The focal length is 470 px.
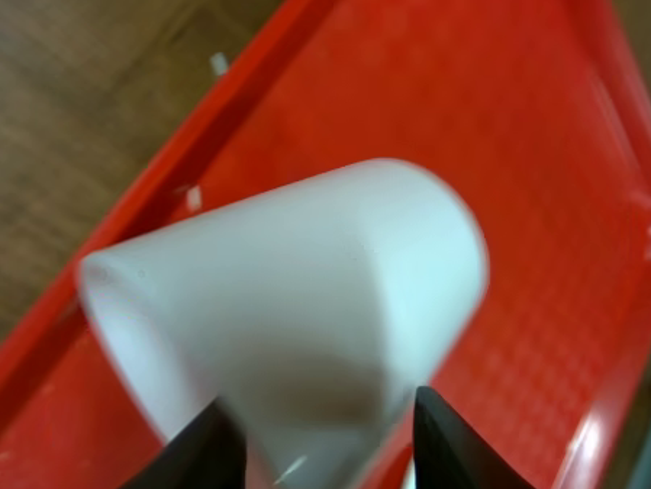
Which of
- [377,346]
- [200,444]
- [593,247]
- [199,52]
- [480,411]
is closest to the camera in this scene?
[200,444]

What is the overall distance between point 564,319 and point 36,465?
250 mm

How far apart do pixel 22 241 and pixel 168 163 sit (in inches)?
1.60

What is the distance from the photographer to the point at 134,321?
95 mm

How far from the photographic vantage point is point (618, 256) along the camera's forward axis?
11.39 inches

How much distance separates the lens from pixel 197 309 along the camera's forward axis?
0.08 metres

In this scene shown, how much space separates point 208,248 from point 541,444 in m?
0.25

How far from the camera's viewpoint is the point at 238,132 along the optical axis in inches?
5.69

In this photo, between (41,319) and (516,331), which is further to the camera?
(516,331)

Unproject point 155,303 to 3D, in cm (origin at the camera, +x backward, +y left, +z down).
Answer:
(-7.6, 2.7, 1.0)

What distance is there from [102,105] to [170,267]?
6.8 cm

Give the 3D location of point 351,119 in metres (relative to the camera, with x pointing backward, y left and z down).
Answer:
(-0.168, -0.009, -0.045)

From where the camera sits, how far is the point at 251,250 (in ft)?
0.28

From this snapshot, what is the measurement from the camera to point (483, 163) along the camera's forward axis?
0.21 meters

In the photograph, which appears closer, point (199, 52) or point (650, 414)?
point (199, 52)

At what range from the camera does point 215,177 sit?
0.14 metres

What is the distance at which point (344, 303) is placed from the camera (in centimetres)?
8.9

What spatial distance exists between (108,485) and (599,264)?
27.3 centimetres

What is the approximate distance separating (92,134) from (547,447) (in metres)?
0.27

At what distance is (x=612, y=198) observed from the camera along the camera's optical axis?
279 mm

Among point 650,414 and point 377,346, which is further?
point 650,414

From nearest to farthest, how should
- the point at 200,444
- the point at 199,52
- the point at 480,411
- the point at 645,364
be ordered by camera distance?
the point at 200,444
the point at 199,52
the point at 480,411
the point at 645,364

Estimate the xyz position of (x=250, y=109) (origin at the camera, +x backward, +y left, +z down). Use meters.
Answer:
(-0.146, 0.023, -0.042)
